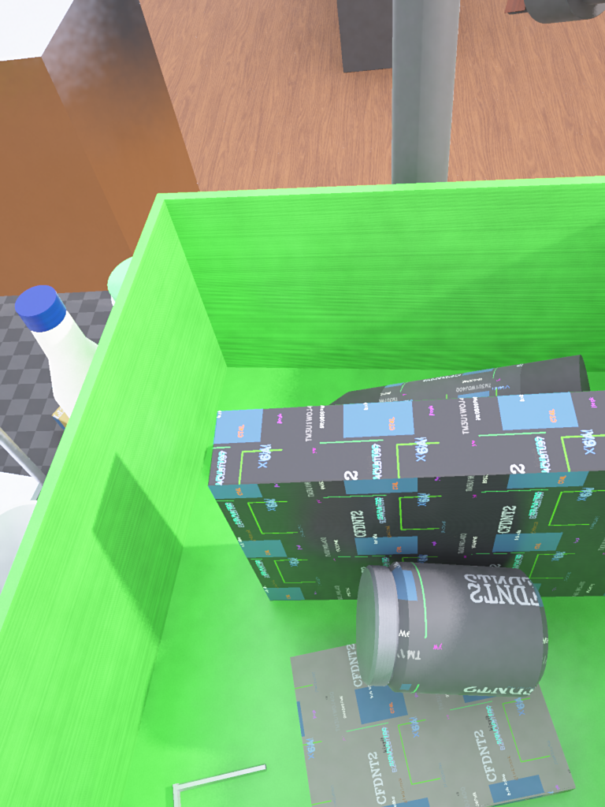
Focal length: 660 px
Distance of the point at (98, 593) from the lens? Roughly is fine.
Somewhere near 44 centimeters.
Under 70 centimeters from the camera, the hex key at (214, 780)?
yes
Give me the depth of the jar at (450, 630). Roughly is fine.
Around 41 centimeters.
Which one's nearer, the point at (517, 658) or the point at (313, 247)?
Closer: the point at (517, 658)
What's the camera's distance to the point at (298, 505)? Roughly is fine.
That's 40 centimeters.
